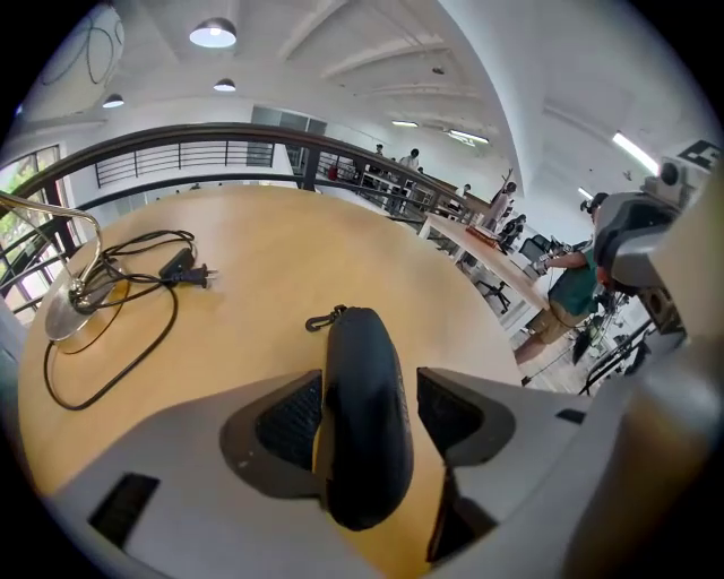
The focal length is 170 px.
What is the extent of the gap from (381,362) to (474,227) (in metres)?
1.487

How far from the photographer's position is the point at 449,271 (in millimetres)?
442

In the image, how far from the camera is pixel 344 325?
12.8 cm

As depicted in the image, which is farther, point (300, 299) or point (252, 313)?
point (300, 299)

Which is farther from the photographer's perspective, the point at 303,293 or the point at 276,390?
the point at 303,293

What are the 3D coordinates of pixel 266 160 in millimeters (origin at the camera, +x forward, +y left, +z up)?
(4050, 2981, 3971)

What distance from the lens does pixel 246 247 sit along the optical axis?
0.258m

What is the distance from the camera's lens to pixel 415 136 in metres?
4.348

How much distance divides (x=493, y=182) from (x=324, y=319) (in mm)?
6185

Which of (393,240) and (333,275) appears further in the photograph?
(393,240)

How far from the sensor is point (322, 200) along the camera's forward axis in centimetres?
58.6

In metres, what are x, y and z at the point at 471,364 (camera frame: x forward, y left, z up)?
(0.218, -0.159, -0.111)

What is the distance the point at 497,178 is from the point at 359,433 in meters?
6.285

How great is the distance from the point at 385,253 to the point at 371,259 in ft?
0.187

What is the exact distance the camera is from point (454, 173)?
4.377 metres

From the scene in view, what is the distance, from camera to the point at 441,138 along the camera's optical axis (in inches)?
158.05

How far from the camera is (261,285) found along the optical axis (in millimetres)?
213

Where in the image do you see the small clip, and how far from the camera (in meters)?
[322,320], 0.201 meters
